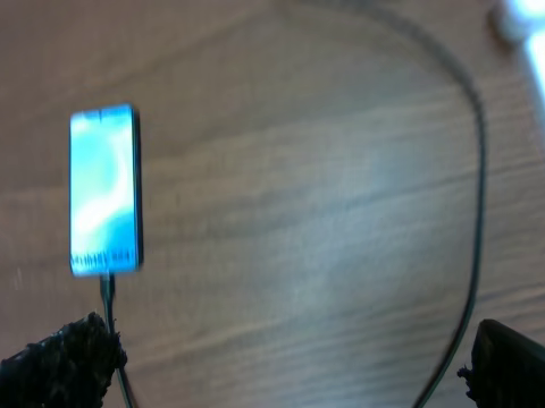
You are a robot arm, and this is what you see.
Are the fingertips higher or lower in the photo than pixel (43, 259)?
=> Lower.
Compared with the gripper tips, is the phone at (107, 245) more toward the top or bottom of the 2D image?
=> Top.
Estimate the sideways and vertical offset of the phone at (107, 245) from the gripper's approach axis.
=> 17.9 centimeters to the left, 10.9 centimeters down.
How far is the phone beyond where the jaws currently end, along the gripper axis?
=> 22.3 centimeters.
